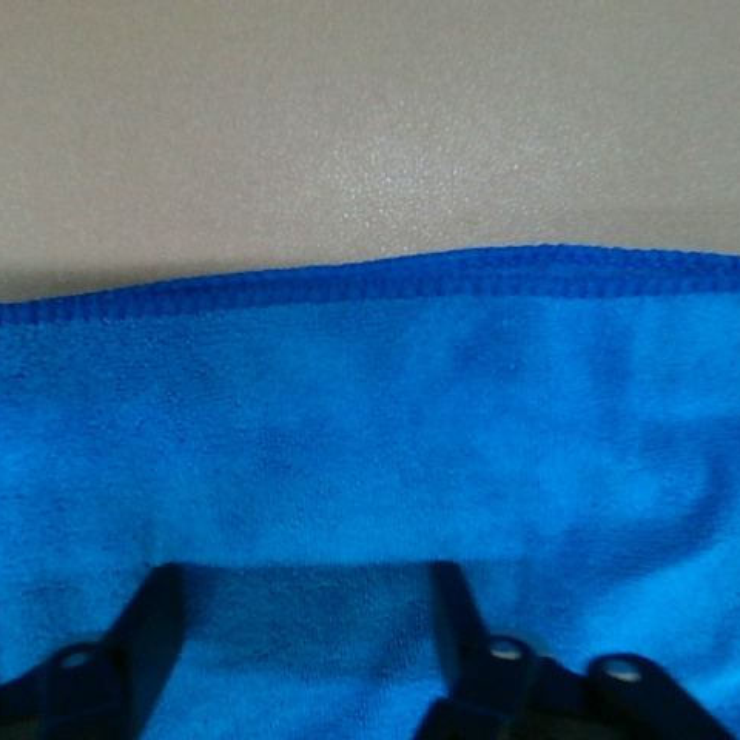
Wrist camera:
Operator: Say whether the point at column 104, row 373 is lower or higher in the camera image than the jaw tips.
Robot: In the camera image, the point at column 104, row 373 appears higher than the jaw tips.
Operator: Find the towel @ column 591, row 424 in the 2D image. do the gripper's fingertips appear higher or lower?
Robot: In the 2D image, the gripper's fingertips appear lower than the towel @ column 591, row 424.
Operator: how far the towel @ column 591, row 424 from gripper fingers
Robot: 0.087 metres from the fingertips.
